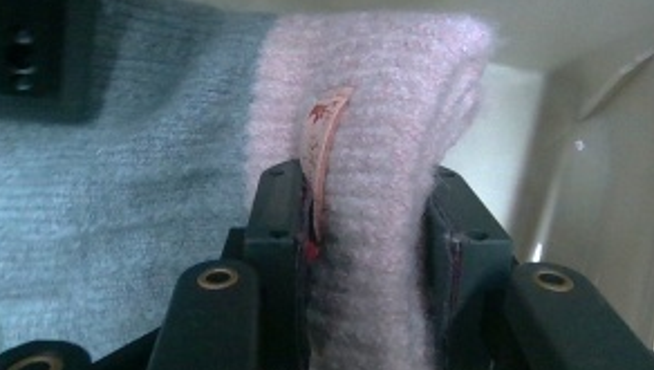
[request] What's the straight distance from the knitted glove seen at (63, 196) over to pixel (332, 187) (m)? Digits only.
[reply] 0.060
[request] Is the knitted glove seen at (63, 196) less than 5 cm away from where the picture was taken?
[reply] Nope
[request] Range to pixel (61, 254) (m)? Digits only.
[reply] 0.106
